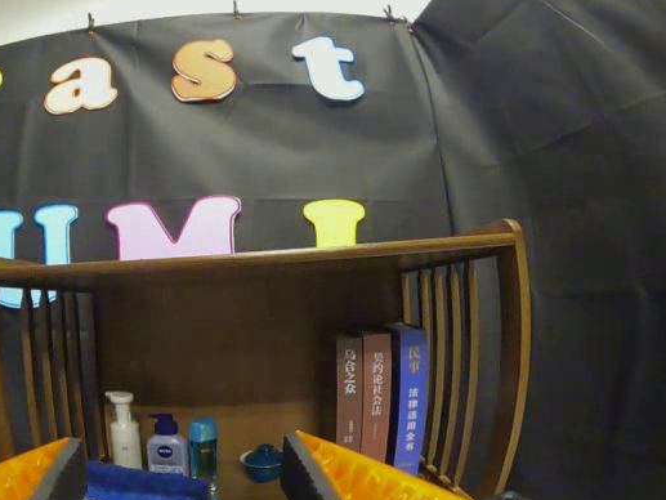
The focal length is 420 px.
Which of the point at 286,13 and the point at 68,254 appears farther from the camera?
the point at 286,13

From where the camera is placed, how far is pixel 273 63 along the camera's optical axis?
1376 millimetres

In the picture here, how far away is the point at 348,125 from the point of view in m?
1.336

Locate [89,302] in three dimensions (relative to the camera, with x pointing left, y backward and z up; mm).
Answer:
(409, -625, -104)

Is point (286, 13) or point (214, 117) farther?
point (286, 13)

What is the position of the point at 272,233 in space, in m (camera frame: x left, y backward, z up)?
(0.164, -1.141, 0.050)

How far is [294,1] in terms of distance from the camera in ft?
5.263

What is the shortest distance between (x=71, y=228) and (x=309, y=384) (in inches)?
31.67

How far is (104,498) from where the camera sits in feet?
1.182

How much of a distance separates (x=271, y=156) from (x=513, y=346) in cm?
98.4

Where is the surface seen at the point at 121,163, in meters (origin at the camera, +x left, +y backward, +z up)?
(0.597, -1.092, 0.302)

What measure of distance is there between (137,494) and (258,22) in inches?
69.09

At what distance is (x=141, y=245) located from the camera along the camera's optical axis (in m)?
1.029

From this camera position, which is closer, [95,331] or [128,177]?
[95,331]

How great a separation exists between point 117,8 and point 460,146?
1569 millimetres

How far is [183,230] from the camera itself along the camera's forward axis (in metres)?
1.076

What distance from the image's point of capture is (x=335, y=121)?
133.0 centimetres

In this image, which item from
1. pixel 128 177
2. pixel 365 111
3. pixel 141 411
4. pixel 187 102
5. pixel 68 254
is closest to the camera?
pixel 141 411

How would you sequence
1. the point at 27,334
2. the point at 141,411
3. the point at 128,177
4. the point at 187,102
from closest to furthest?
the point at 27,334 < the point at 141,411 < the point at 128,177 < the point at 187,102

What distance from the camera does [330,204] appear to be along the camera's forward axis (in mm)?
1215

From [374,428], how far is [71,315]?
50.1cm

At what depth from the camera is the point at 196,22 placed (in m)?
1.392

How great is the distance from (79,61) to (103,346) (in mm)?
1222
